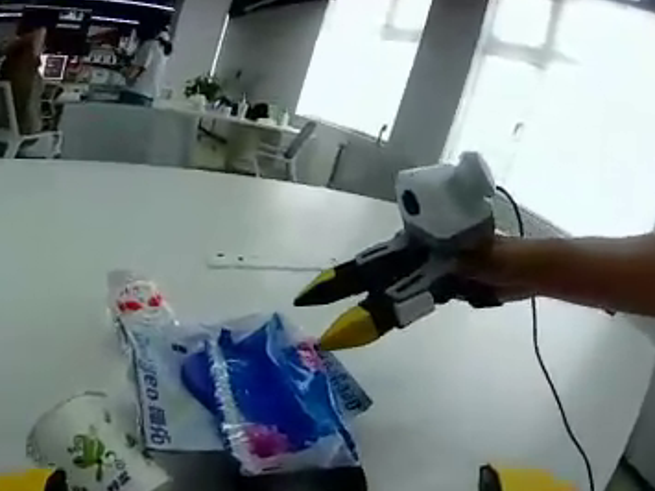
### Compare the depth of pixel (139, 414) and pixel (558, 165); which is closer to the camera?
Pretty sure it's pixel (139, 414).

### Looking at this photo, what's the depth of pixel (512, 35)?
About 2.524 metres.

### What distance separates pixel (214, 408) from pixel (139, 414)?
approx 0.062 metres

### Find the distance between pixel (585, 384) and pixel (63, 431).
Best guess: 0.842 metres.

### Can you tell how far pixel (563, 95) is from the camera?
Roughly 2.235 metres.

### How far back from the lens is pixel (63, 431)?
Around 0.170 metres.

